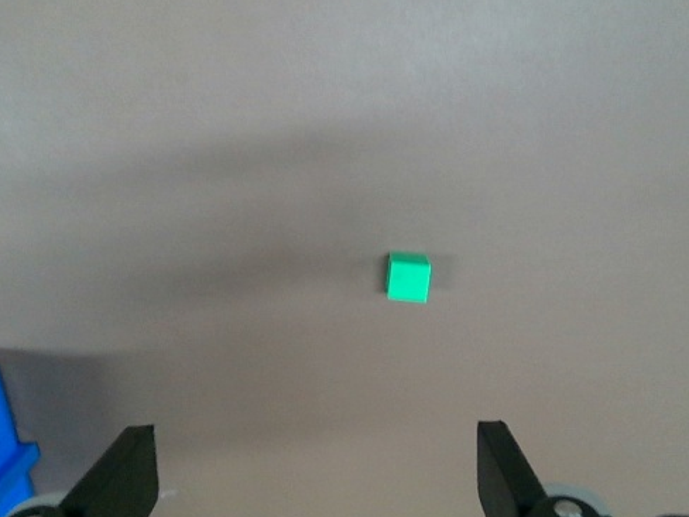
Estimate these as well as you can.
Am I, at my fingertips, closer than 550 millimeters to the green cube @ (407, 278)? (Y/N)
Y

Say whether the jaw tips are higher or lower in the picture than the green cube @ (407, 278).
lower

